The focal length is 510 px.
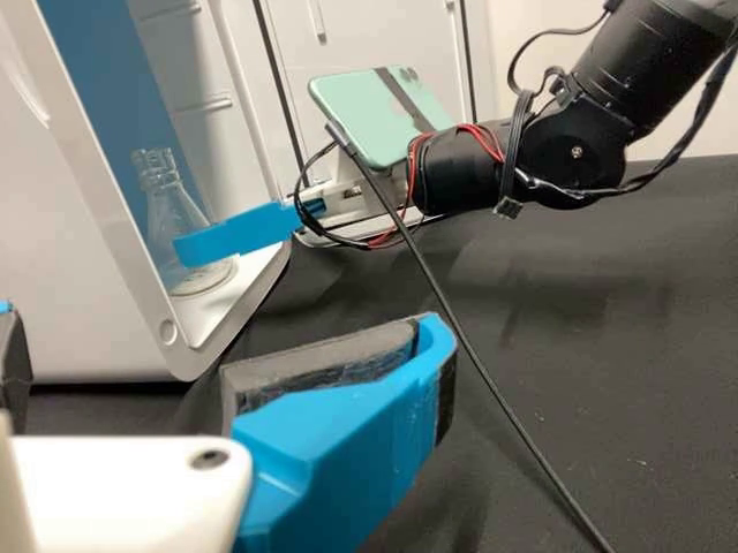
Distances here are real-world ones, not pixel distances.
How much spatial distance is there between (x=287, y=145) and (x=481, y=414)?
0.36 m

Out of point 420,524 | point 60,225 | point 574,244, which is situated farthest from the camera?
point 574,244

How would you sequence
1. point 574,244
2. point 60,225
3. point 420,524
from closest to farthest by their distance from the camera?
point 420,524, point 60,225, point 574,244

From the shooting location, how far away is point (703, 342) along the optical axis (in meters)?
0.35

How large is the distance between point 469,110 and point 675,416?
40.6cm

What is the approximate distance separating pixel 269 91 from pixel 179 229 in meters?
0.17

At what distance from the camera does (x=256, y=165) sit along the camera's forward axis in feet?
1.84

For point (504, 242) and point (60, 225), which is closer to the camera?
point (60, 225)

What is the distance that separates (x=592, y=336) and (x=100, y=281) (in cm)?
34.9

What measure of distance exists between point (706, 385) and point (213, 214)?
1.615ft

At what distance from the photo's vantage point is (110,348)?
0.40 metres

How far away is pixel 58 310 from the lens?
1.256 feet

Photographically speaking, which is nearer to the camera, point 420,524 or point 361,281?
point 420,524

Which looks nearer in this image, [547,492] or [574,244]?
[547,492]

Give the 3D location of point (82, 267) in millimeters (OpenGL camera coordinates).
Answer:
(-194, 7, -356)

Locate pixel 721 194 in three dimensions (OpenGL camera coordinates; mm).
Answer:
(358, 85, -529)

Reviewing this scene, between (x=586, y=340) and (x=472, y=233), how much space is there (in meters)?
0.23

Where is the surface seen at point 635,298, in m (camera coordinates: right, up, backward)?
(0.209, -0.016, -0.405)

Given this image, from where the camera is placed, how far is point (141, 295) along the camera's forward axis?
0.37 m

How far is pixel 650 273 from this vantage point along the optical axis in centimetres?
43.1

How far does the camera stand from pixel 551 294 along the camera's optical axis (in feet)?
1.43

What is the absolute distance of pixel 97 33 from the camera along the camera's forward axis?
0.46 m

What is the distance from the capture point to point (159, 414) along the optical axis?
0.40 metres
